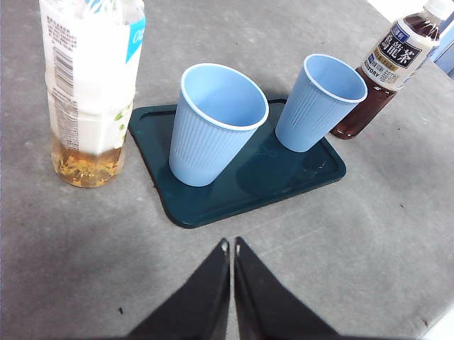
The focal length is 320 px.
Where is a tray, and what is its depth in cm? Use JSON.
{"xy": [267, 173], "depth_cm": 40.0}
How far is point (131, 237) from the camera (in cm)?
29.6
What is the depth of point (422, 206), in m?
0.48
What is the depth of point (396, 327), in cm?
34.0
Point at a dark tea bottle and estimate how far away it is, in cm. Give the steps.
Location: (398, 56)
Edge pixels: (372, 50), (408, 80)
Span in pixels = √((408 - 372)² + (80 - 50)²) = 47 px
True span ≈ 5.9 cm
Distance from the camera = focal length · true span / span in pixels = 320 · 5.9 / 47 = 40.2 cm
